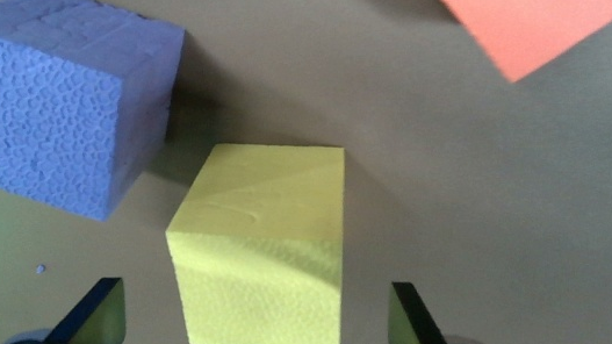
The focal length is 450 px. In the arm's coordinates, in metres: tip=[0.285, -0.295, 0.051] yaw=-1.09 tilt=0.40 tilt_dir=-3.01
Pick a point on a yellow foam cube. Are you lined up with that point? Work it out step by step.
Yellow foam cube: pixel (263, 250)
Where the gripper would land: (257, 304)
Error right in the picture ~ 0.004 m
Error up in the picture ~ 0.026 m
Picture right, in the arm's axes = (cos(yaw), sin(yaw)) = (cos(-1.09), sin(-1.09)) = (0.462, -0.887)
Picture up, in the arm's axes = (-sin(yaw), cos(yaw)) = (0.887, 0.462)
Move = error right * picture right + error up * picture up = 0.004 * (0.462, -0.887) + 0.026 * (0.887, 0.462) = (0.025, 0.008) m
New position = tip + move = (0.285, -0.295) + (0.025, 0.008) = (0.310, -0.287) m
Distance to move = sqrt(0.025**2 + 0.008**2) = 0.026 m
Lined up (within 0.02 m)? 0.026 >= 0.02, so no
